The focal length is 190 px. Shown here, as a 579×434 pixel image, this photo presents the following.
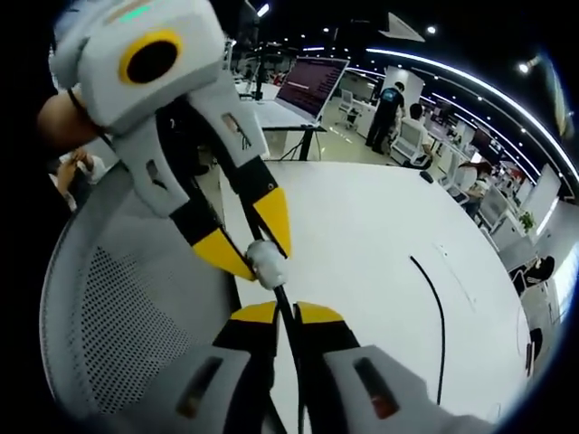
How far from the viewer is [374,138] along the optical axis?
3357mm

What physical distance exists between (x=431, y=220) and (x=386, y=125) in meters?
3.310

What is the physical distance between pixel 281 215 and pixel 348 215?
400 mm

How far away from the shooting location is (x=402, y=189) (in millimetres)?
680

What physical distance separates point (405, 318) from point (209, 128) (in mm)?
421

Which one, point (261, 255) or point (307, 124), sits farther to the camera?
point (307, 124)

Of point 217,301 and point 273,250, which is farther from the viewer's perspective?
point 217,301

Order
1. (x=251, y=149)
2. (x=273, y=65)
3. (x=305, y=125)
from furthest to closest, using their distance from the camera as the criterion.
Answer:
(x=273, y=65) > (x=305, y=125) > (x=251, y=149)

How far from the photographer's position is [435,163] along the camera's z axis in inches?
152.84

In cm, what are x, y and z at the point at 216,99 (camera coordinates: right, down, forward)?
(-4.2, -6.9, 8.9)

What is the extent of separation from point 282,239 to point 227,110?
0.086m

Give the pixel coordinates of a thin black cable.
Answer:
(282, 297)

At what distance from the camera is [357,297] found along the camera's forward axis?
0.315m

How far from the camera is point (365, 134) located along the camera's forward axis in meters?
3.843

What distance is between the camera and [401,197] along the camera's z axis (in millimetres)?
625

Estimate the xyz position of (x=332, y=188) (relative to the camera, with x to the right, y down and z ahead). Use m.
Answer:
(0.131, -0.093, 0.561)

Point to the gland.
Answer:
[266, 263]

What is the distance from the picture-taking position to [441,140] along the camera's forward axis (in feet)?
7.674

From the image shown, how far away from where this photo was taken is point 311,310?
9.7 cm
